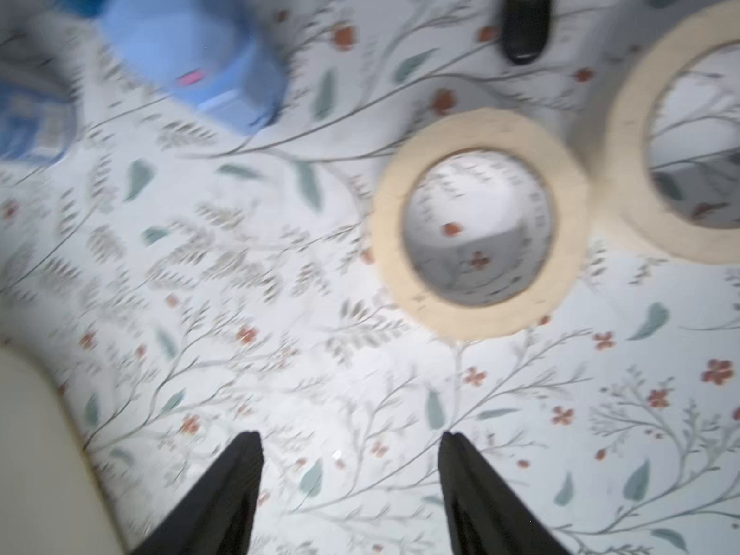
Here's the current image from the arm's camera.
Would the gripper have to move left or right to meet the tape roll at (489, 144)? Right, that's it.
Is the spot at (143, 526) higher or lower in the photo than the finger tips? The spot at (143, 526) is lower in the photo.
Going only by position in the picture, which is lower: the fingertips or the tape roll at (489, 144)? The fingertips are lower in the picture.
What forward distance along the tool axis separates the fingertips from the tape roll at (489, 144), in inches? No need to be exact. Around 4 in to go.
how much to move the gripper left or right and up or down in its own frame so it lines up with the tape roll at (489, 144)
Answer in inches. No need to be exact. You'd move 3 in right and 3 in up.
